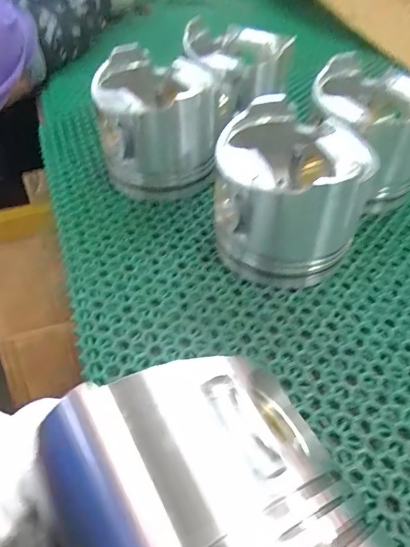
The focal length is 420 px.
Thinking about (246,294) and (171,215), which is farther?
(171,215)

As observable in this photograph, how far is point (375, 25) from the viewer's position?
664 mm

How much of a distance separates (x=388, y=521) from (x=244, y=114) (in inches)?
11.06

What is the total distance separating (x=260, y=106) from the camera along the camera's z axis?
0.32m

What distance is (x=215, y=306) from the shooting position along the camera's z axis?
31.4 cm

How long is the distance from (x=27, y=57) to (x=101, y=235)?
297 millimetres

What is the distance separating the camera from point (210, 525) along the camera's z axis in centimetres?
12.2

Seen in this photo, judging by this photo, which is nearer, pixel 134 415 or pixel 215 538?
pixel 215 538

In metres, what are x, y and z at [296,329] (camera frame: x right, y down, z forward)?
(0.066, 0.040, 0.302)

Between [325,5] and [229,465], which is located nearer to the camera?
[229,465]

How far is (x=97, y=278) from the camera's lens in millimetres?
332

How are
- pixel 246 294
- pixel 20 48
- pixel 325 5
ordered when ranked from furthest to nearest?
pixel 325 5 → pixel 20 48 → pixel 246 294

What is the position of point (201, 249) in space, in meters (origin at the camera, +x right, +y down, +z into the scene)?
(-0.003, -0.021, 0.356)

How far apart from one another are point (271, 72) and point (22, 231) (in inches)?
20.25

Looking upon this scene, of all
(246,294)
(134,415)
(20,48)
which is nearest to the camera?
(134,415)

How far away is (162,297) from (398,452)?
18.6 centimetres

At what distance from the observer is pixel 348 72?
38.1 cm

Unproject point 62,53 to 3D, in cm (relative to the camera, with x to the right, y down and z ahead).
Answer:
(-18.9, -29.0, 55.4)

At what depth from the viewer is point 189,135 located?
0.35 metres

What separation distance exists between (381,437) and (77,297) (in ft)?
0.75

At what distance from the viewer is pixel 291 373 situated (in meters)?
0.28

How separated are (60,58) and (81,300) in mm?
401

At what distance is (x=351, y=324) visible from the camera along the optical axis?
0.999 feet
